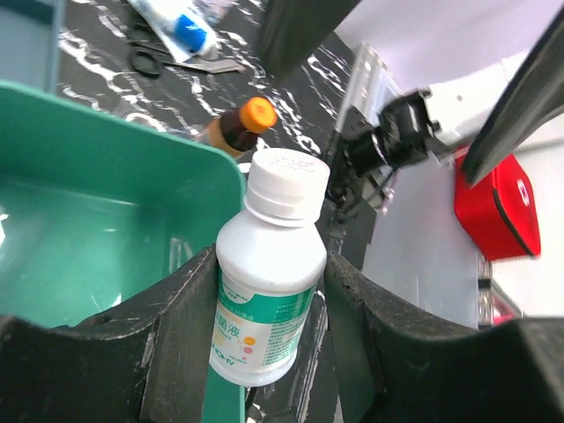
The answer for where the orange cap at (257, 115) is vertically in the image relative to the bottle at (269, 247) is up.
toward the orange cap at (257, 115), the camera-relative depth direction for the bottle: farther
